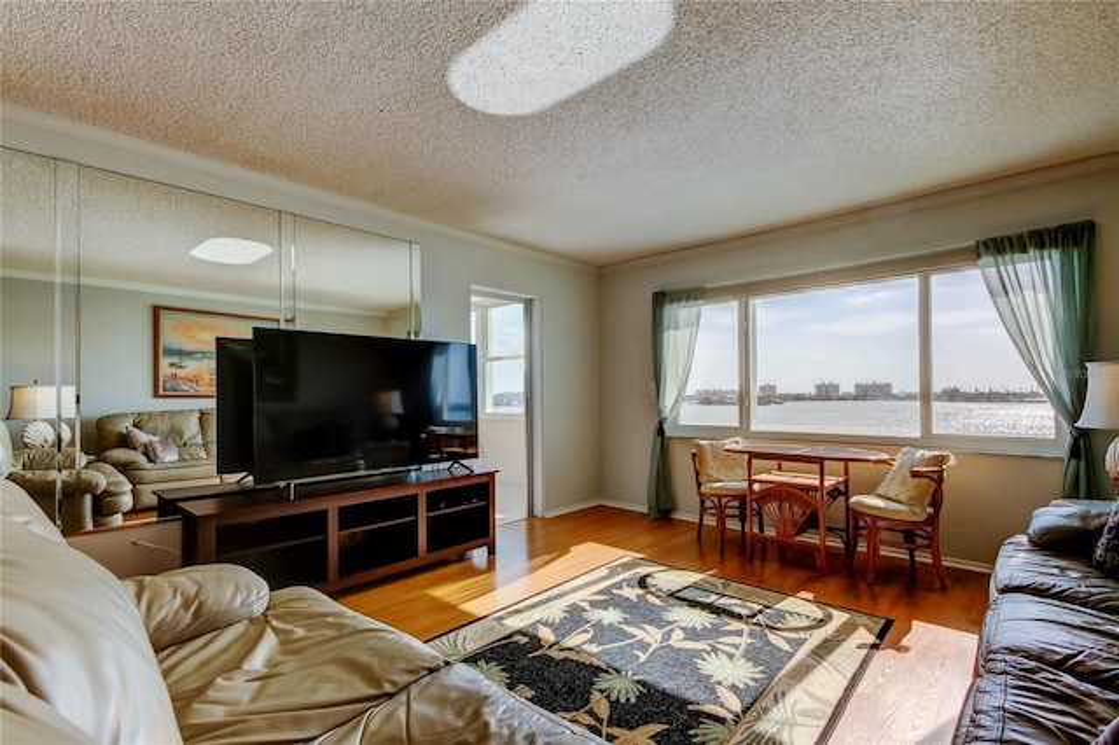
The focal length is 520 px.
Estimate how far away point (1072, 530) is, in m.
2.252
